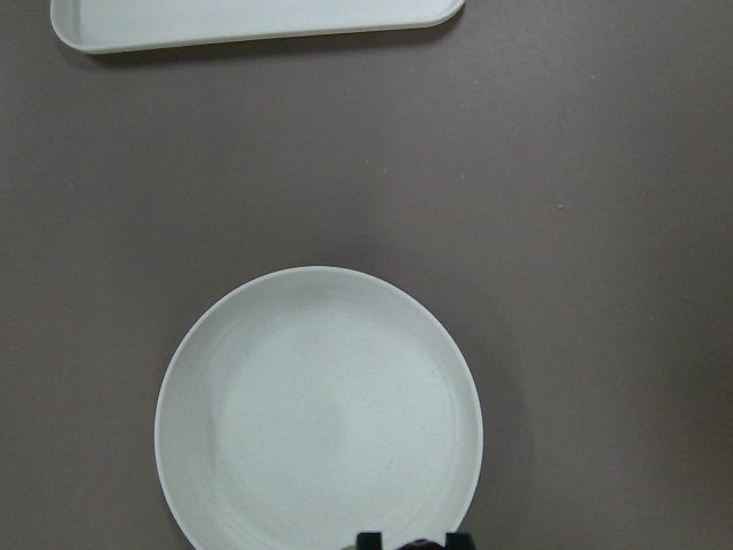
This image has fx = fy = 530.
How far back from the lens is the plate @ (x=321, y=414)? about 13.5 in
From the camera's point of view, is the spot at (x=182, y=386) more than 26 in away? no
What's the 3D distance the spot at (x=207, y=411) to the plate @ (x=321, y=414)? about 2.9 in
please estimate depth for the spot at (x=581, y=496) about 13.0 in
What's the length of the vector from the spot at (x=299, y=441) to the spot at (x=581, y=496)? about 7.1 in
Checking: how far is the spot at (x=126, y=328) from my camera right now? about 14.4 in
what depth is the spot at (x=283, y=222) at about 14.5 in
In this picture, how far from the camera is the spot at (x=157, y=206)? about 14.8 in
